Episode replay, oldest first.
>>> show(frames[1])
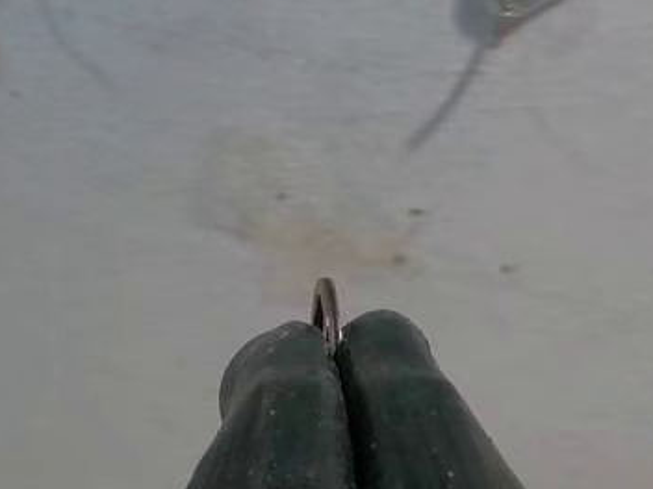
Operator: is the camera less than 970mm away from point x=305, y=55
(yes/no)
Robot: yes
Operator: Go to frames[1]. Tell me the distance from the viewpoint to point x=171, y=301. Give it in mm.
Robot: 422mm
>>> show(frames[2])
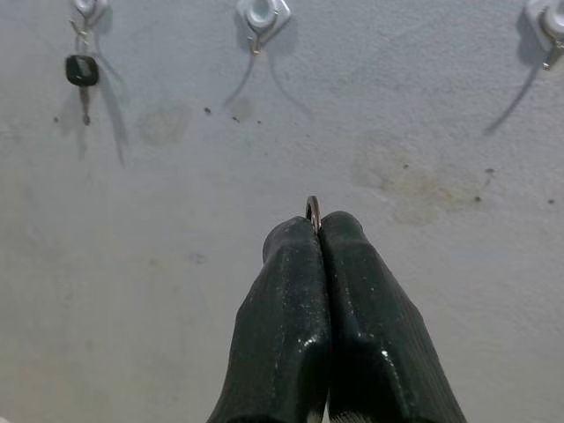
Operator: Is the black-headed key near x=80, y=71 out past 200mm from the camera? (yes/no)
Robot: yes
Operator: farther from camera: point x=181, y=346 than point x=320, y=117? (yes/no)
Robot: yes
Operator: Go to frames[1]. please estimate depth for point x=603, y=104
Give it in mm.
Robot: 377mm
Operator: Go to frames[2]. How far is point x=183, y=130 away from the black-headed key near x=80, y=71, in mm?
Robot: 144mm
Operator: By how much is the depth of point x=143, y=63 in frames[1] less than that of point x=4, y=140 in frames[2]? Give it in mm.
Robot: 140mm
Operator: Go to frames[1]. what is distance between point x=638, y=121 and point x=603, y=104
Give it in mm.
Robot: 19mm
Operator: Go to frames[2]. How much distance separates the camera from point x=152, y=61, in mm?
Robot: 414mm
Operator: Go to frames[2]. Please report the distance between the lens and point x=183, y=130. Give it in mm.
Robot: 425mm
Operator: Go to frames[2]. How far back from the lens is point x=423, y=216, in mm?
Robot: 349mm
